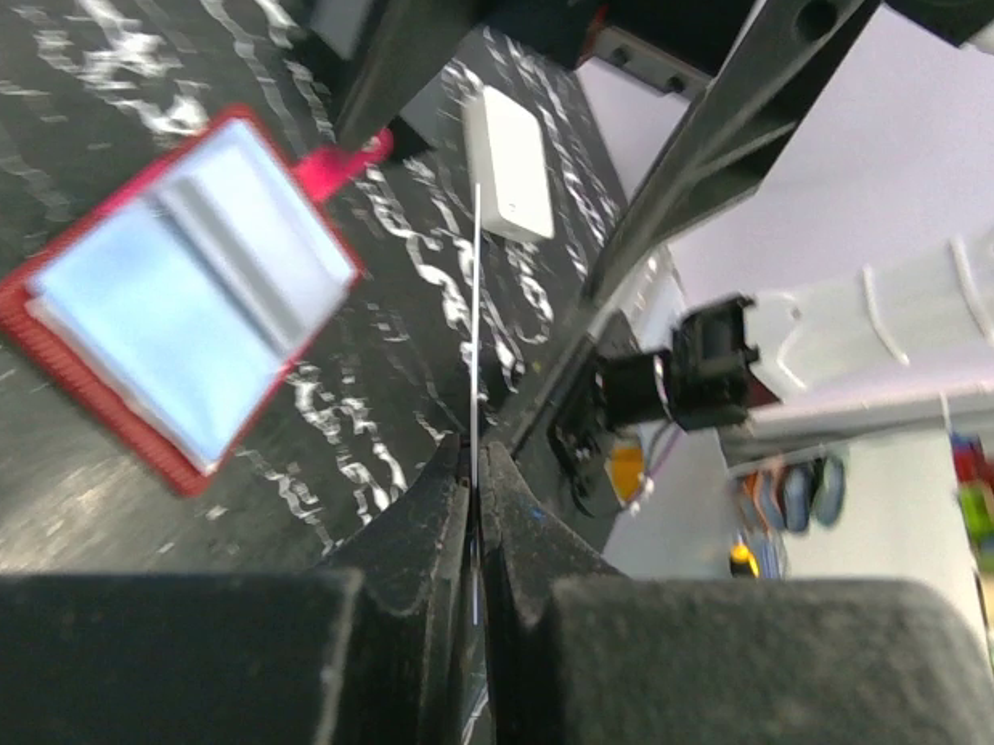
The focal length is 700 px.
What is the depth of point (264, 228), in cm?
32.4
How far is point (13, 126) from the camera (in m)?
0.250
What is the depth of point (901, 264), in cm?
44.2
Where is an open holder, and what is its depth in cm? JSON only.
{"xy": [177, 288], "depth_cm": 28.2}
